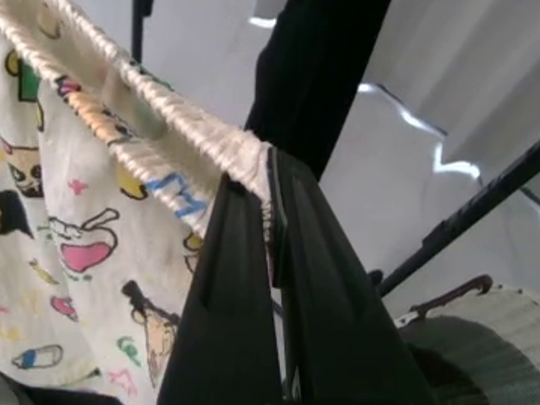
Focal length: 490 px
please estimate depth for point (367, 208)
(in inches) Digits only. 55.8
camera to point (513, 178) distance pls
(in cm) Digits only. 66.1
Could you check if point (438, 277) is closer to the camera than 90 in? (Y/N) Y.
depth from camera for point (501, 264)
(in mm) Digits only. 1431
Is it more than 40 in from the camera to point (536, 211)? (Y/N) Y.
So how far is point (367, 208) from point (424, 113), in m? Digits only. 0.387
